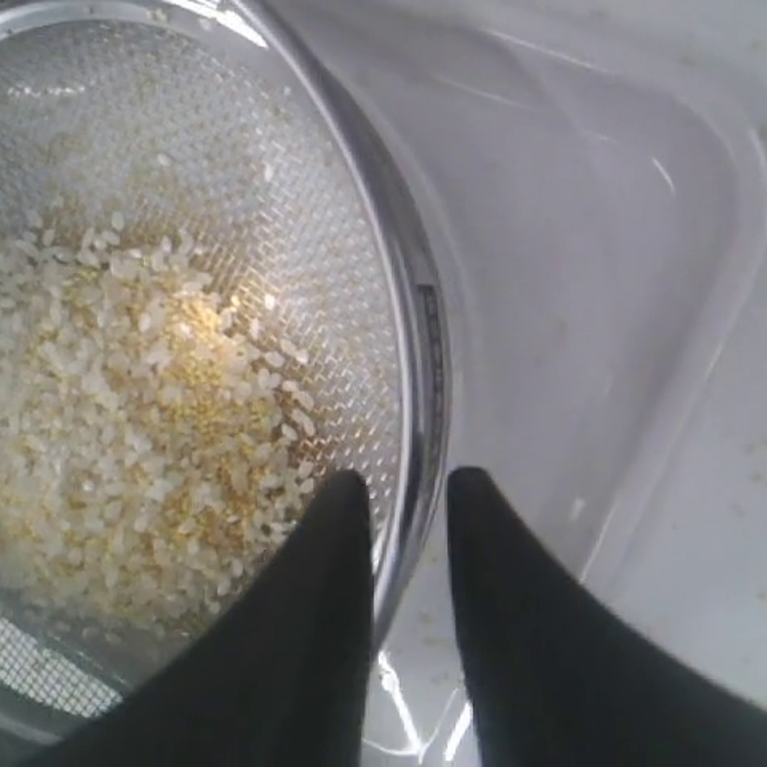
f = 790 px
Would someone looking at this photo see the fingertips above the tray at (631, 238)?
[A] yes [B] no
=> [B] no
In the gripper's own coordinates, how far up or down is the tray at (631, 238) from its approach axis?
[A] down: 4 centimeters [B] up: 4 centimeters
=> [B] up: 4 centimeters
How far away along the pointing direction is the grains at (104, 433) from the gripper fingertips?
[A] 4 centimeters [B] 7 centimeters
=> [B] 7 centimeters
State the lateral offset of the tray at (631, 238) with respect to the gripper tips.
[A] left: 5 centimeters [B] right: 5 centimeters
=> [B] right: 5 centimeters
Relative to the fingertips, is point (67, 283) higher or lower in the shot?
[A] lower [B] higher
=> [B] higher
